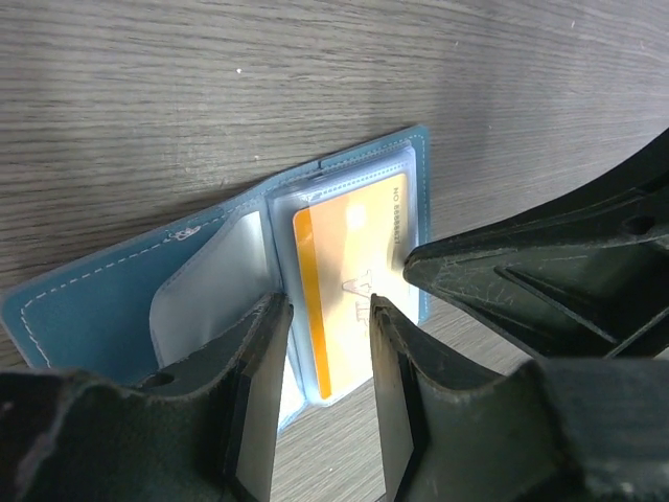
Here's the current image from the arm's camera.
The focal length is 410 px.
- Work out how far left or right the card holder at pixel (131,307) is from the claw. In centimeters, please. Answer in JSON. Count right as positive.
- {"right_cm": -5.6}
